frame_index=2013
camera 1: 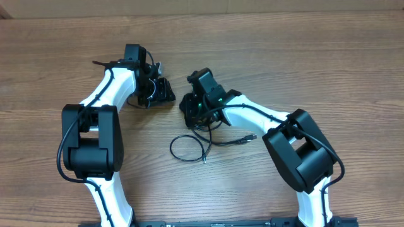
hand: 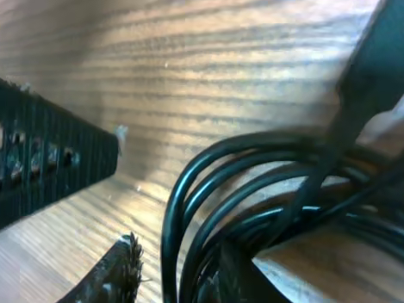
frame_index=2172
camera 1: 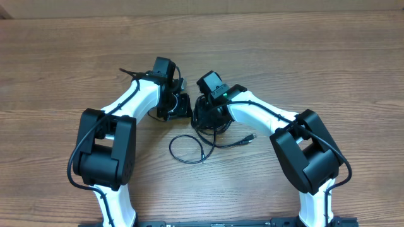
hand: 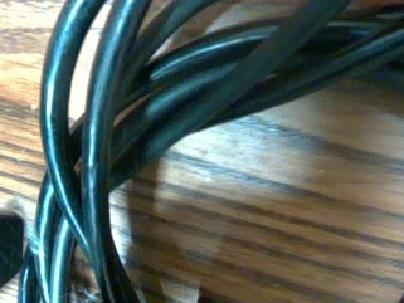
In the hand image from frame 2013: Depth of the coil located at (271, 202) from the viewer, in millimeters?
105 millimetres, roughly.
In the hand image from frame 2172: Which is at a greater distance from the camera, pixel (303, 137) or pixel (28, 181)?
Pixel (28, 181), I'd say.
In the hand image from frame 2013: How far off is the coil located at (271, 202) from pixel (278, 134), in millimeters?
About 25 millimetres.
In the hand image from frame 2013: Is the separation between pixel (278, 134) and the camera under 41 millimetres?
nope
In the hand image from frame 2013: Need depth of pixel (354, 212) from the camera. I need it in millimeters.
91 millimetres from the camera.
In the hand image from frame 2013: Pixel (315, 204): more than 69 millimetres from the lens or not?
yep
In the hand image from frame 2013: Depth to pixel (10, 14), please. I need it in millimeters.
The depth is 181 millimetres.
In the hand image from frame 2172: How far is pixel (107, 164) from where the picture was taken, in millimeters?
Maybe 77 millimetres.
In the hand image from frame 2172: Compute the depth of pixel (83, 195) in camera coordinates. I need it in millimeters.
Looks like 78 millimetres.
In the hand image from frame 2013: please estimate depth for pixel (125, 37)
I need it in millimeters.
It's roughly 136 millimetres from the lens.
